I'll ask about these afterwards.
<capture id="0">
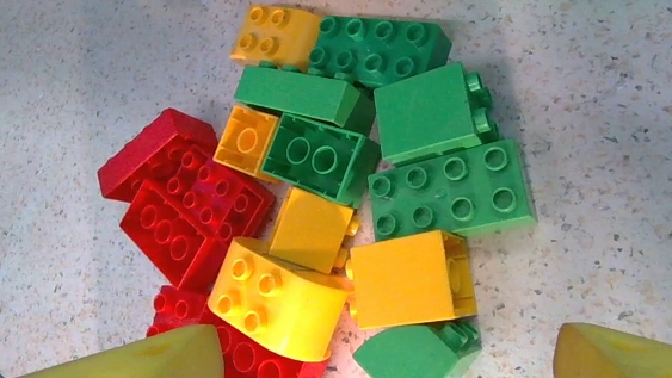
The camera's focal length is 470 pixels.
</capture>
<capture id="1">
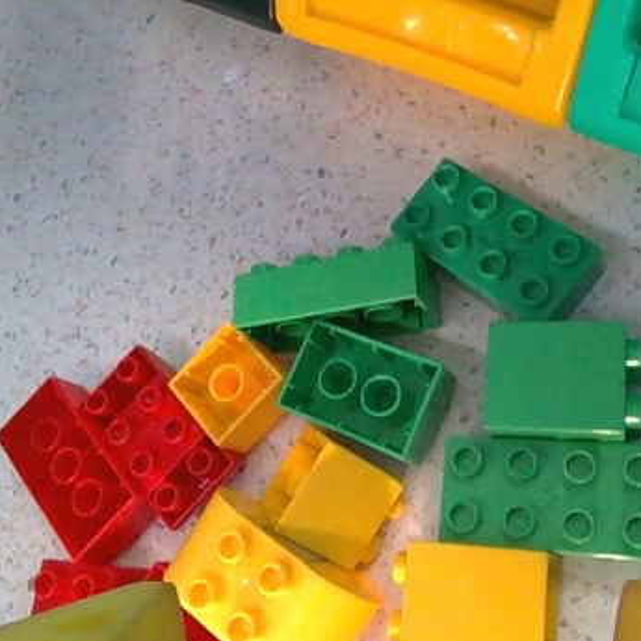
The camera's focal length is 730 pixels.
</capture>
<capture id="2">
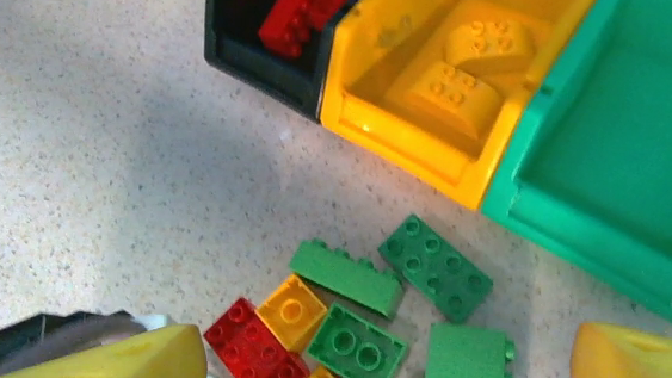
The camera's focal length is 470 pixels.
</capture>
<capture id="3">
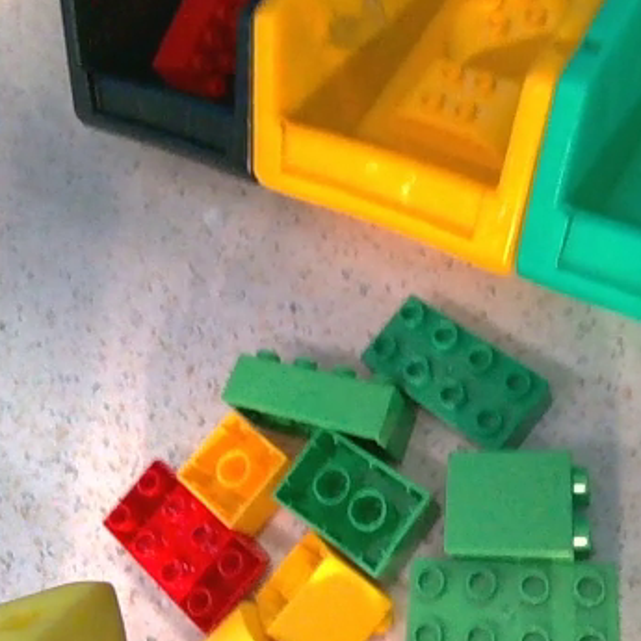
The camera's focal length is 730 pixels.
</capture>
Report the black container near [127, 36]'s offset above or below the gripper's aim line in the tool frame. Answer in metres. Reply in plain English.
The up/down move of the end effector in its own frame that lines it up with the black container near [127, 36] is 0.053 m up.
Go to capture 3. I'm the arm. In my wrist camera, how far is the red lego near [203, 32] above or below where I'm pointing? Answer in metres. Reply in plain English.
Seen from the wrist camera, the red lego near [203, 32] sits off the gripper axis vertically, at 0.055 m up.
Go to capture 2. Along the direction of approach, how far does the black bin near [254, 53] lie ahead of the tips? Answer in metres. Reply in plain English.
The approach depth from the fingertips to the black bin near [254, 53] is about 0.272 m.
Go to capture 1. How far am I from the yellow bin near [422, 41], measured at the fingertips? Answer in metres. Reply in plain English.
Measured from the fingertips, the yellow bin near [422, 41] is 0.204 m away.
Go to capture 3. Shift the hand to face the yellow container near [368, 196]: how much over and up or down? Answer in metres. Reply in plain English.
Centering the claw on the yellow container near [368, 196] means moving it 0.009 m left and 0.001 m up.
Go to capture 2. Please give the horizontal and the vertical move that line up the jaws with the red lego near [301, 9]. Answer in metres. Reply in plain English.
Along its own axes, the gripper should go toward the red lego near [301, 9] by 0.065 m left and 0.027 m up.
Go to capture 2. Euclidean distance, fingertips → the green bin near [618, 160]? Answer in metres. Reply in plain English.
From the fingertips, the distance to the green bin near [618, 160] comes to 0.254 m.
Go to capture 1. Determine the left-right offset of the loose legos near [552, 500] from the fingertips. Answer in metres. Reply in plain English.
The off-center distance of the loose legos near [552, 500] from the gripper centerline is 0.044 m right.
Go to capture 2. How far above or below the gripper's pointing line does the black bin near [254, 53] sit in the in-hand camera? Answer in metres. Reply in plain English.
The TCP, moving up or down in the tool frame to center on the black bin near [254, 53], needs to go 0.003 m up.
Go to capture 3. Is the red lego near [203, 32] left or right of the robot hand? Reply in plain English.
In the photo, the red lego near [203, 32] is found to the left of the gripper.
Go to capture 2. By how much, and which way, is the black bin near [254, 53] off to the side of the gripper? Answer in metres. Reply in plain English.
Laterally, the black bin near [254, 53] lies away from the gripper tips by 0.094 m left.
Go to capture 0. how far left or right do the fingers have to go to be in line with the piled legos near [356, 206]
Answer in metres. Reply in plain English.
To be in line with the piled legos near [356, 206], the fingertips should slide 0.013 m left.
